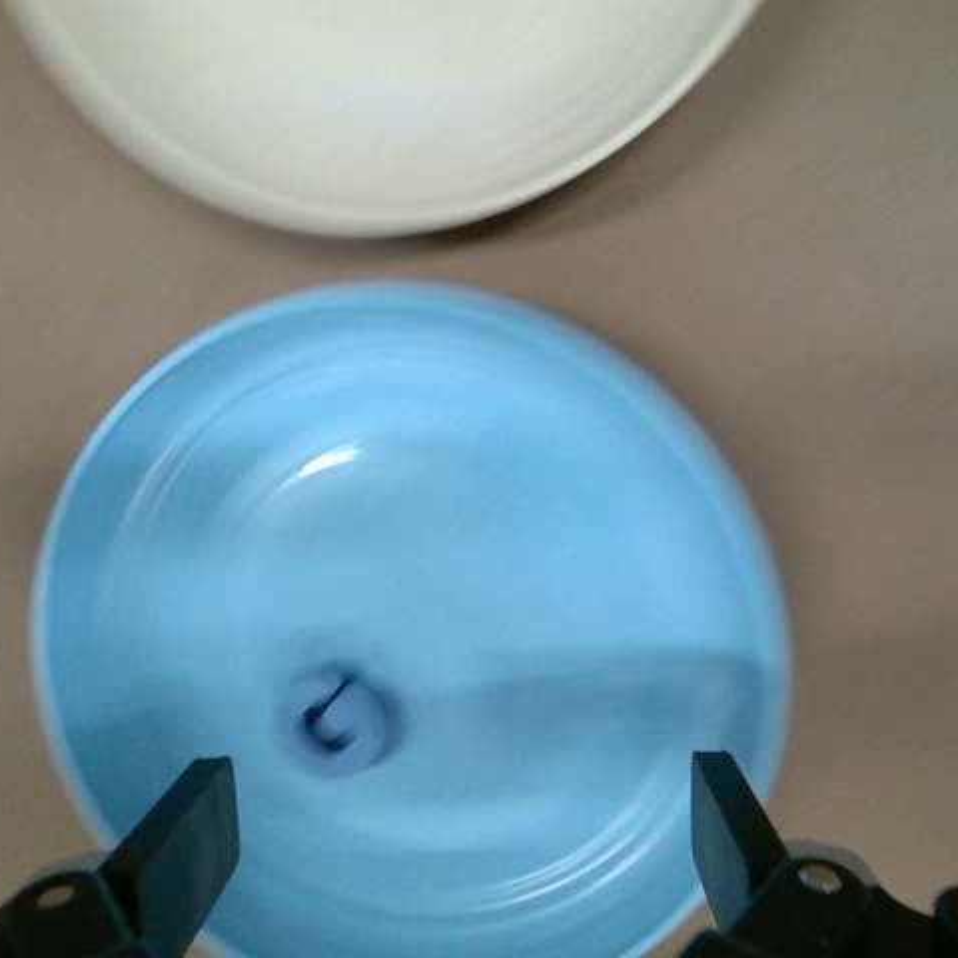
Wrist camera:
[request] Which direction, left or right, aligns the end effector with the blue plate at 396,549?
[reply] left
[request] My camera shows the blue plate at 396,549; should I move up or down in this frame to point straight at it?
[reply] up
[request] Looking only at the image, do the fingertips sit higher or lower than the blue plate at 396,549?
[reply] lower
